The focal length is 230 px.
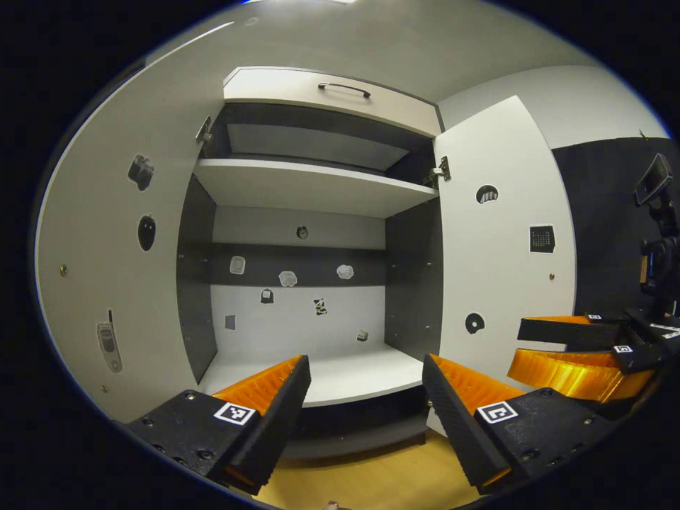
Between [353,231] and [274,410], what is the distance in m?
0.190

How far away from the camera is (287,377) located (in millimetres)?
101

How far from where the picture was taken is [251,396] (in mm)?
77

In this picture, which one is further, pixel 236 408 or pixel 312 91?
pixel 312 91

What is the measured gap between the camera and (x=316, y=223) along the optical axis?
0.703 ft

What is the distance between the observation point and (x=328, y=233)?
21.8 centimetres

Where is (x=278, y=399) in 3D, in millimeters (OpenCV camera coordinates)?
(-29, 70, 77)

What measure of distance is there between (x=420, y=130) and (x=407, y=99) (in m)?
0.040

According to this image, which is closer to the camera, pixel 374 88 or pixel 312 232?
pixel 374 88

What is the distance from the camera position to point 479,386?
73mm

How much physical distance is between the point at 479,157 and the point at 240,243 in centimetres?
20.5

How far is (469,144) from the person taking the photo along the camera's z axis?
11.8 centimetres

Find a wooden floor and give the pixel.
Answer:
(366,474)

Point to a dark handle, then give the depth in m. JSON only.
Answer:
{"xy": [343, 87], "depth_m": 0.124}

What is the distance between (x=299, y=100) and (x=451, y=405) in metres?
0.207

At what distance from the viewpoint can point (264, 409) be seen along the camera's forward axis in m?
0.067

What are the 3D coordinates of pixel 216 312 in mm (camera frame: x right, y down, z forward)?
(-116, 59, 182)

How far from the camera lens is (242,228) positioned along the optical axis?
0.194m
